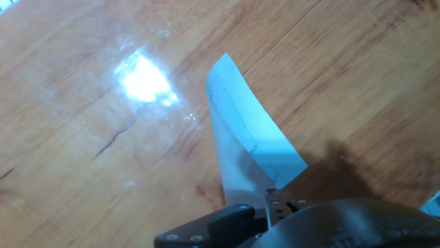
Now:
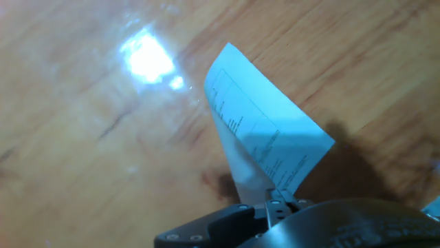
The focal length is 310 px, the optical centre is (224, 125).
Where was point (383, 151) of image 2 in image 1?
[371, 158]
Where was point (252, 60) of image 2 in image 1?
[242, 75]
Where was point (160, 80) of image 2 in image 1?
[154, 99]
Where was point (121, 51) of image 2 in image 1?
[115, 73]
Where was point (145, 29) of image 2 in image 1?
[138, 52]
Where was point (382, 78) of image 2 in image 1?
[366, 88]
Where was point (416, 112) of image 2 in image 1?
[401, 119]
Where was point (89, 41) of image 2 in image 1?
[85, 64]
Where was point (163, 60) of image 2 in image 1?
[156, 80]
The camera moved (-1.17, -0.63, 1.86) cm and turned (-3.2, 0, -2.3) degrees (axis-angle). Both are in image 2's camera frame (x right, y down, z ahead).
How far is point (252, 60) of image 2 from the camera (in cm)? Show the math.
Same point in image 1: (242, 75)
Lens distortion: small
Corrected for the turn = (242, 75) rotated by (3.2, 0, 2.3) degrees = (245, 58)
Parallax in x = 245 − 252 = -7 px, too small to triangulate
Estimated depth ≈ 43.3 cm
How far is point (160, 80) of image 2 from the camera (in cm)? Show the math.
Same point in image 1: (154, 99)
Lens distortion: small
Corrected for the turn = (154, 99) rotated by (3.2, 0, 2.3) degrees = (155, 79)
Parallax in x = 155 − 160 = -5 px, too small to triangulate
Estimated depth ≈ 42.1 cm
